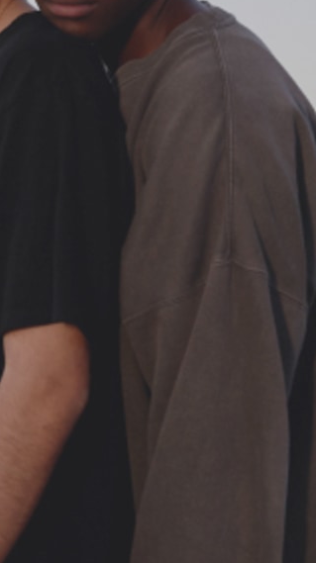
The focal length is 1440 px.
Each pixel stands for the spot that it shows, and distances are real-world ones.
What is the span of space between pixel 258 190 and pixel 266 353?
20 centimetres

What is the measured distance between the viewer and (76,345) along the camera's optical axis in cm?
181

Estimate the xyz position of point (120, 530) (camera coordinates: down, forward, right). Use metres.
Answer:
(0.33, 1.98, -0.05)

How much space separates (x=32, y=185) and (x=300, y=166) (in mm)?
353

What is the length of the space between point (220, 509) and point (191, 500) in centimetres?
4

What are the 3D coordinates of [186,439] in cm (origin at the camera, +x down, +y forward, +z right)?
(19, 176, 3)

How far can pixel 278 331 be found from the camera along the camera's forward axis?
1808 millimetres

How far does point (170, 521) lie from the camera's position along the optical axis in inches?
70.2

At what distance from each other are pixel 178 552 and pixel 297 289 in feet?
1.16

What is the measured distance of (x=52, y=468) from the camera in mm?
1819

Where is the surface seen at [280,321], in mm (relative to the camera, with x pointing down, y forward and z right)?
(48, 1802, 151)

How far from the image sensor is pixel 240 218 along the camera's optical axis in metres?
1.76

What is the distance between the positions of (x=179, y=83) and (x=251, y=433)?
45 centimetres

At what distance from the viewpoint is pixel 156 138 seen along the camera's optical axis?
185cm

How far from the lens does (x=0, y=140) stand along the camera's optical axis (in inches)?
72.8

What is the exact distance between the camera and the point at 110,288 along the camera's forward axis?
6.05 ft

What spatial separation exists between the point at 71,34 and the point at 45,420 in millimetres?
569

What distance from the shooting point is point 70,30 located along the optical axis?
6.76 ft
